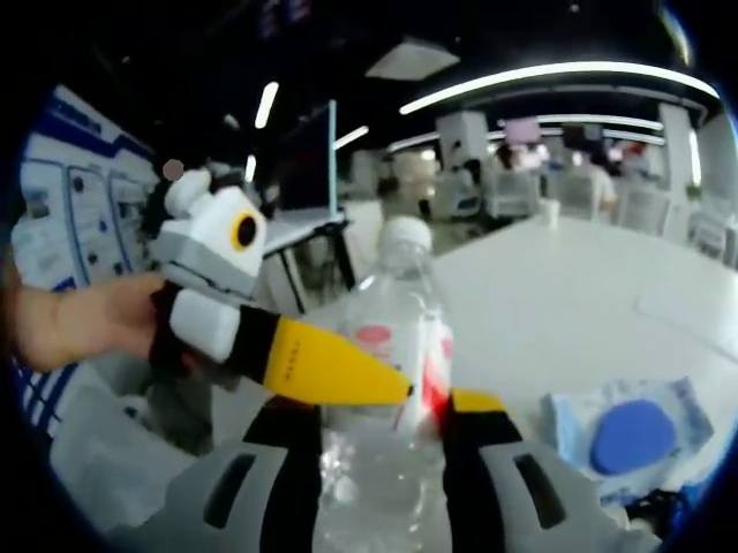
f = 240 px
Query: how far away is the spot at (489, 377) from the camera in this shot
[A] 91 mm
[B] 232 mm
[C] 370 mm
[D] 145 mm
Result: [B] 232 mm
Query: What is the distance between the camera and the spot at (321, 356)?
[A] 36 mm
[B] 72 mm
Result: [B] 72 mm
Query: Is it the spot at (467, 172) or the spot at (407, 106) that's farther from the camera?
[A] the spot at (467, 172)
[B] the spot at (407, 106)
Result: [B] the spot at (407, 106)
